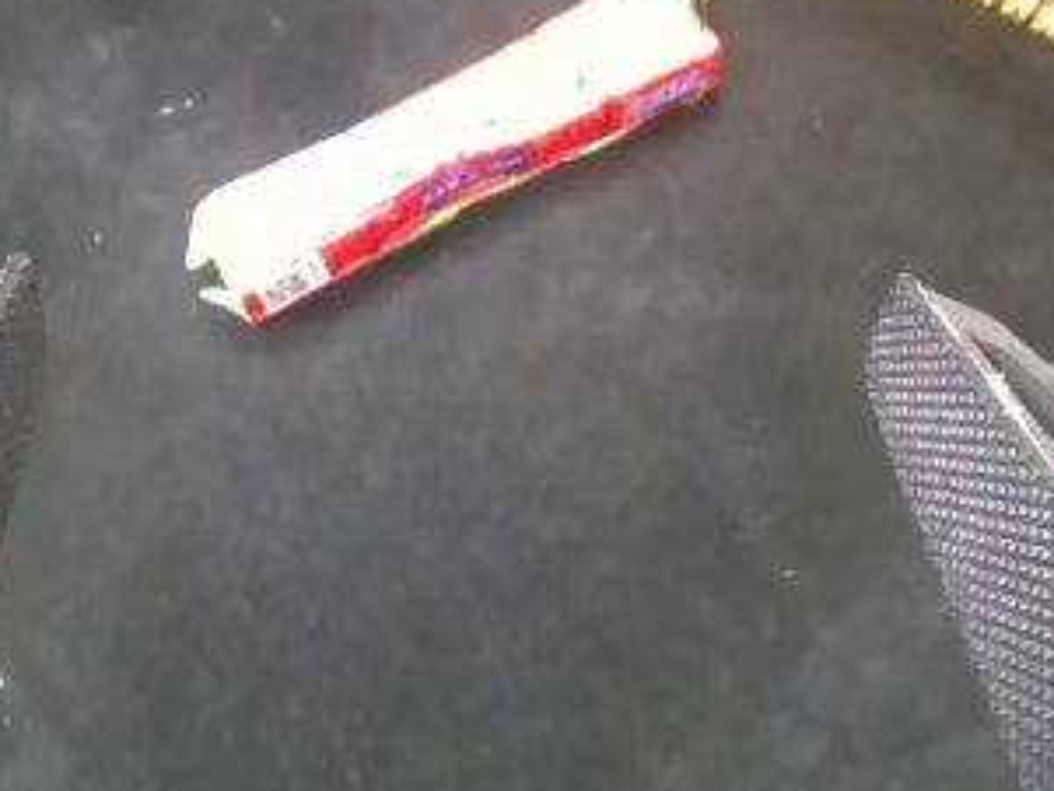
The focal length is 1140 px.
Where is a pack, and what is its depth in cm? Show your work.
Position in the image: (456, 145)
Edge pixels: (424, 90), (480, 199)
Apparent size = sqrt((480 - 424)**2 + (199 - 90)**2) = 123 px
Real size ~ 2.9 cm
Depth = focal length * real size / apparent size = 1140 * 2.9 / 123 = 26.9 cm
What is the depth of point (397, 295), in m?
0.276
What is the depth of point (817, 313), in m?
0.253
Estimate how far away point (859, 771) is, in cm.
22.1
